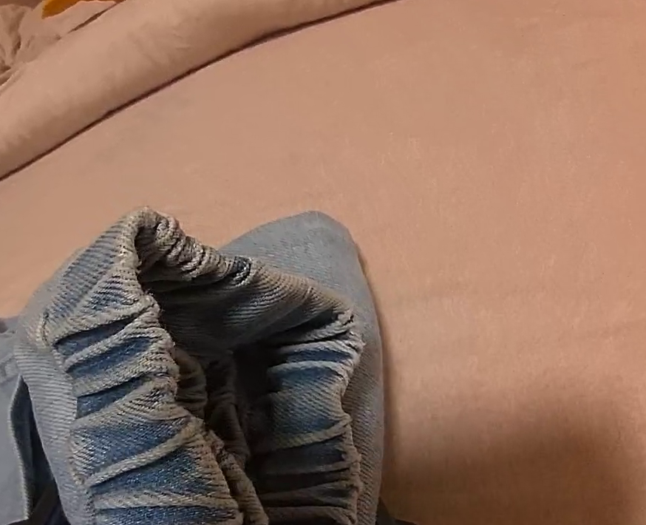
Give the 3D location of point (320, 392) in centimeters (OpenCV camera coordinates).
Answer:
(0.0, 2.7, 9.5)

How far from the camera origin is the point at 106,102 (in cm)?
33.5

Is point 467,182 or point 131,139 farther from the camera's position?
point 131,139

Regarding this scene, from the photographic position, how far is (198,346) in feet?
0.297

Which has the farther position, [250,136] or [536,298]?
[250,136]

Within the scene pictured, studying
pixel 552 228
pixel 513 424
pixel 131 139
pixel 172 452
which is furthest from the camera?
pixel 131 139

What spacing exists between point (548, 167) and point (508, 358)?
78mm

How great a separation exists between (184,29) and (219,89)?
0.228ft

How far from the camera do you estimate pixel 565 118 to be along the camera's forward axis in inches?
6.37

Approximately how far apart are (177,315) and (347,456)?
45 mm

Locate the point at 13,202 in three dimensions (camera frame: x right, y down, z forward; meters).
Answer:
(-0.265, -0.067, 0.333)

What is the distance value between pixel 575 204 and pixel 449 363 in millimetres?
73

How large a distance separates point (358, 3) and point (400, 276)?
244mm

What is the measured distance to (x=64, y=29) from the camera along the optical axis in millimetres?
558

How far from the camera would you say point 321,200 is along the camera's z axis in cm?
17.7

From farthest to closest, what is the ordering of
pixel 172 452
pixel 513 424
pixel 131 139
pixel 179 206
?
pixel 131 139, pixel 179 206, pixel 513 424, pixel 172 452

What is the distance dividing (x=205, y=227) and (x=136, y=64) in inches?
8.30

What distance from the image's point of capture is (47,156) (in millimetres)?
362

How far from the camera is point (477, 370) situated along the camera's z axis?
11.3cm

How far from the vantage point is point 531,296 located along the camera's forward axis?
12.1 cm

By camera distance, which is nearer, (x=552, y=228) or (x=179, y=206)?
(x=552, y=228)

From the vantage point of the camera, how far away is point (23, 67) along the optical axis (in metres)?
0.368

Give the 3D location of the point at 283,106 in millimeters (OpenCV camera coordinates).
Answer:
(-18, -85, 238)
